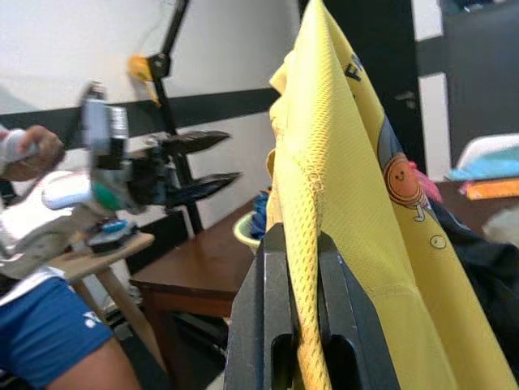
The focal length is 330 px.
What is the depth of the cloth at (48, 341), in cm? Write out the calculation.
Actual size ≈ 16.8 cm
Opposite edges: (19, 299), (68, 368)
Apparent size = sqrt((68 - 19)^2 + (368 - 299)^2) = 85 px
Distance = focal length * actual size / apparent size = 330 * 16.8 / 85 = 65.2 cm
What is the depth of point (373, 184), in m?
0.135
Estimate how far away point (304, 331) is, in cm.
6.8
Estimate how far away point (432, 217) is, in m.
0.167
